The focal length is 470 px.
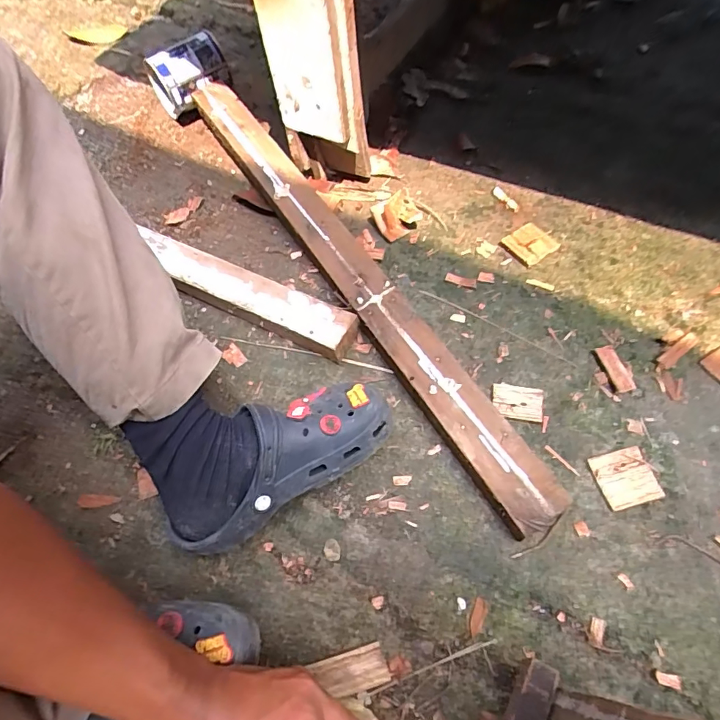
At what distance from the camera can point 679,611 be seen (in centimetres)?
45.6

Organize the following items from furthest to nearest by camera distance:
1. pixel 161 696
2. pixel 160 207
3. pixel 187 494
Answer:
1. pixel 160 207
2. pixel 187 494
3. pixel 161 696

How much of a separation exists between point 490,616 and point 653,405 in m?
0.310

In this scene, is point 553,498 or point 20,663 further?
point 553,498

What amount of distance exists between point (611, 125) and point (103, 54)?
1.055 metres

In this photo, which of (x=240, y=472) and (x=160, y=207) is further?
(x=160, y=207)

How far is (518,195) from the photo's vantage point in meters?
0.732

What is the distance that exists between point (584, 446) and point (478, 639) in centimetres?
23.8

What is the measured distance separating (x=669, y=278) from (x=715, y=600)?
0.396 m

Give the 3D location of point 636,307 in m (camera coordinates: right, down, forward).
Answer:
(0.365, -0.069, 0.617)

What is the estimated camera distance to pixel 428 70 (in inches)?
35.29

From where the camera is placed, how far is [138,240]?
1.516 feet

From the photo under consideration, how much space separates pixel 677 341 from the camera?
1.937 feet

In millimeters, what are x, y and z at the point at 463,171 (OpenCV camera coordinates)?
(169, -309, 766)

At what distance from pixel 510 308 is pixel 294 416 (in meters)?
0.337

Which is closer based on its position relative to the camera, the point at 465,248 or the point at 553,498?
the point at 553,498

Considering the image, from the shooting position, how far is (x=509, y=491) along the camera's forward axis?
0.474m

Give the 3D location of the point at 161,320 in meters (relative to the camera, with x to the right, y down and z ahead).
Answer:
(-0.187, -0.038, 0.441)

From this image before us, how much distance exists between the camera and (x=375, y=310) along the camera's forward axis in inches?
23.09

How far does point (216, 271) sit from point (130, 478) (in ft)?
0.952

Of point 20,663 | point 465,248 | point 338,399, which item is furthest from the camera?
point 465,248

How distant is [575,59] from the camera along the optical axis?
899 millimetres

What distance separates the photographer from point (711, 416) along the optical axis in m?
0.543
